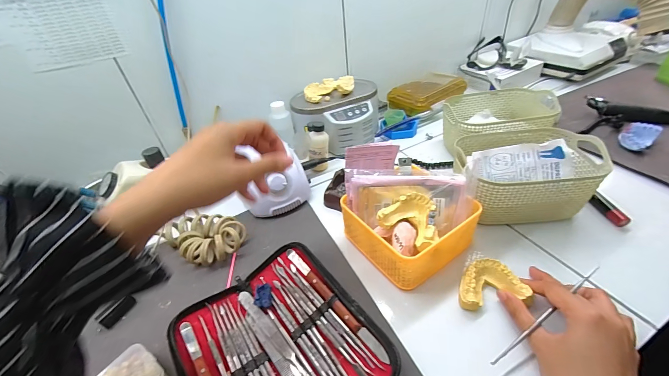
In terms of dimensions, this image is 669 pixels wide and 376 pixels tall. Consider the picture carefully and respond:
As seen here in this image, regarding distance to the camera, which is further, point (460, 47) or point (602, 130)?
point (460, 47)

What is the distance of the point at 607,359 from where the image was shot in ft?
0.767

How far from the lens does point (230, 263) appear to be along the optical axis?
39.5cm

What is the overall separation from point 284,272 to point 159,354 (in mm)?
150

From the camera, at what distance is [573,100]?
62.7 centimetres

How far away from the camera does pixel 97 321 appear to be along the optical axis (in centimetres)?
33.6

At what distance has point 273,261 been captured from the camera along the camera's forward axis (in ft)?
1.221

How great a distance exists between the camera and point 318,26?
0.708m

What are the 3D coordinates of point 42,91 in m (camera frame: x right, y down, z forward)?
(-0.442, -0.147, 0.443)

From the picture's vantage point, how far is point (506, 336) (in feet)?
0.946

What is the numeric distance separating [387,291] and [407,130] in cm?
35.7

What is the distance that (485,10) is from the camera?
0.713 meters

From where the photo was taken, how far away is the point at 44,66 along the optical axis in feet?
1.326

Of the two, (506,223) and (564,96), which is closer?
(506,223)

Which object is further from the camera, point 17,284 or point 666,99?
point 666,99

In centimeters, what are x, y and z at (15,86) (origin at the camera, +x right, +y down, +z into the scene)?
(-45.6, -14.6, 41.9)

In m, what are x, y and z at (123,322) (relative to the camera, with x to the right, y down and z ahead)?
(-0.249, 0.159, 0.346)

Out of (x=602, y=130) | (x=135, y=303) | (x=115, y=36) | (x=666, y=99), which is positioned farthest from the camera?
(x=666, y=99)

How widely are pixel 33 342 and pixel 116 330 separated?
0.208 metres

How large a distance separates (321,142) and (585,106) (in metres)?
0.546

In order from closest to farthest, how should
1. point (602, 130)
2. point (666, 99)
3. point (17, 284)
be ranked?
1. point (17, 284)
2. point (602, 130)
3. point (666, 99)

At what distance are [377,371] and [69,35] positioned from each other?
57.0 cm

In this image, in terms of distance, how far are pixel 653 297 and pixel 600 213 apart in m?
0.121
